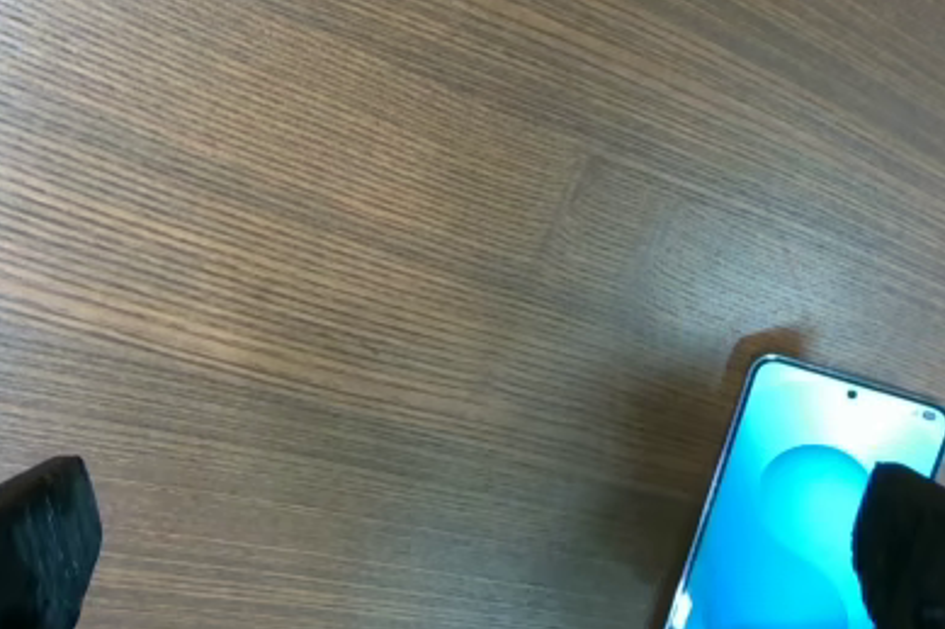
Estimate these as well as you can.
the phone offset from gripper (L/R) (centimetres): right 10.4
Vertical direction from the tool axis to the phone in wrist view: down
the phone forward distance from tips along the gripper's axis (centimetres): 13.1
